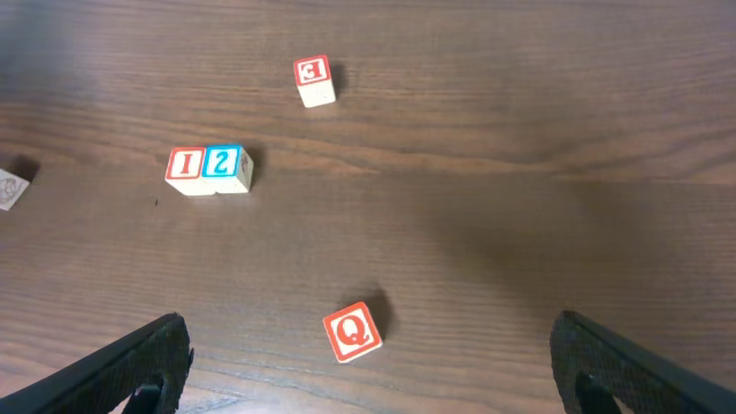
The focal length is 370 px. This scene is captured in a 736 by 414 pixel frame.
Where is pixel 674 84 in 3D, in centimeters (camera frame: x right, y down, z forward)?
(27.1, -10.6, 32.3)

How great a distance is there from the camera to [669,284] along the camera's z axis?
26.2 cm

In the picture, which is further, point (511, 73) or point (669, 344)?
point (511, 73)

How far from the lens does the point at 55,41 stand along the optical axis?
1.362 feet

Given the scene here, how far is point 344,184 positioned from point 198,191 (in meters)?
0.124

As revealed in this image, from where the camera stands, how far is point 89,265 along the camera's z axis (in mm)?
308

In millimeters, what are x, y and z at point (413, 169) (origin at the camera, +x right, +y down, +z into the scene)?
(41, -30, 314)

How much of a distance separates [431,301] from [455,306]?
0.057 ft

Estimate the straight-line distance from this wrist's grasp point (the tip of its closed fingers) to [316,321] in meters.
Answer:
0.191

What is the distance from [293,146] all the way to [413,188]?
113 millimetres

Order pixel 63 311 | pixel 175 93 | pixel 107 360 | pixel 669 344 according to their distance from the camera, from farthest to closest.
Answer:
pixel 175 93, pixel 63 311, pixel 669 344, pixel 107 360

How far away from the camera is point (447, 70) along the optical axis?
1.150ft

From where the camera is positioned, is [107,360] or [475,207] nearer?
[107,360]

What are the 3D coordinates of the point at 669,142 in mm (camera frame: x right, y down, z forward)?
(250, -52, 302)

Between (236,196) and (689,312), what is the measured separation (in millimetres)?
349

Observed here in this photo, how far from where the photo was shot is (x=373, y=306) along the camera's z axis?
275mm

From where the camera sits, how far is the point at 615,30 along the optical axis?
1.152 feet

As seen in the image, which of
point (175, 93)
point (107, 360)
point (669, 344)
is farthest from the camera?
point (175, 93)

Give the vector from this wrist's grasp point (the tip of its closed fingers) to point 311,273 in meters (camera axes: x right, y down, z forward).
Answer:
(-0.041, 0.018, 0.194)

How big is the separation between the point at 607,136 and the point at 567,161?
0.142 feet

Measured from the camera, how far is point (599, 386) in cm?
7.4

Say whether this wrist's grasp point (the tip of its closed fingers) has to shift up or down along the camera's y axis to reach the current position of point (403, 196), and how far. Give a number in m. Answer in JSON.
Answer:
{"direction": "up", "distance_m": 0.042}

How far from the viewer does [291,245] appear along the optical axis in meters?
0.299

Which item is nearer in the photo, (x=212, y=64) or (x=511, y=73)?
(x=511, y=73)

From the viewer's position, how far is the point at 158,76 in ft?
1.251

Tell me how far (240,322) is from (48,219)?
209 mm

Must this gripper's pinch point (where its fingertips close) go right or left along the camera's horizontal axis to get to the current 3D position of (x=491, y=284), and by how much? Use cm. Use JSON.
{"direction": "right", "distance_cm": 9.4}
